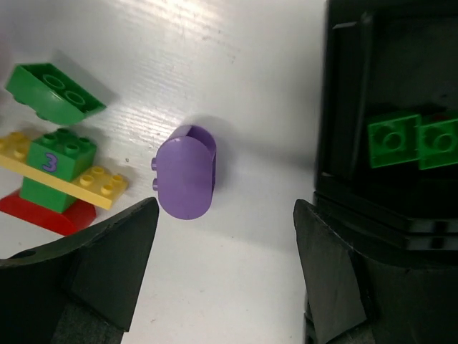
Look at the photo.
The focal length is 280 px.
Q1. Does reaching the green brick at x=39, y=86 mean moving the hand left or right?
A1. left

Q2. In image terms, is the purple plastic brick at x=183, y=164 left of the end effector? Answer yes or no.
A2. yes

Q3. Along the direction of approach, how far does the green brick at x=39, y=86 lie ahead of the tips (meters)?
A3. ~0.068 m

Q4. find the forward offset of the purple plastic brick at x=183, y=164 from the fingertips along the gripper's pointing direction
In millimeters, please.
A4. ~43 mm

